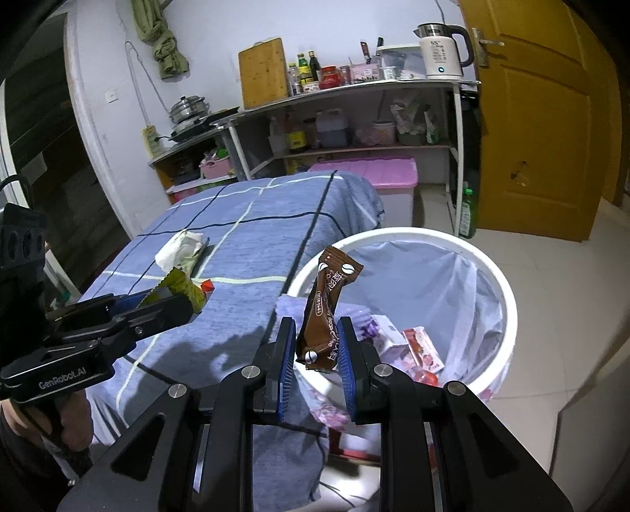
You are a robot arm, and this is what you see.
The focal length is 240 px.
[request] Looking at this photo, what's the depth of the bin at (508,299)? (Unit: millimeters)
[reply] Roughly 171 mm
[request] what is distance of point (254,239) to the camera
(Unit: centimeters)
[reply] Roughly 35.3 cm
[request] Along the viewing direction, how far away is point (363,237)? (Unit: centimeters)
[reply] Roughly 29.8 cm
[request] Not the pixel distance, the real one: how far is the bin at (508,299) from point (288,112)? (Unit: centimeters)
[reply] Roughly 127.3 cm
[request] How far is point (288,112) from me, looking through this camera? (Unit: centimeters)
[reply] Roughly 108.4 cm
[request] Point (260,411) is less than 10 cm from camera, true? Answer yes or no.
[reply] Yes
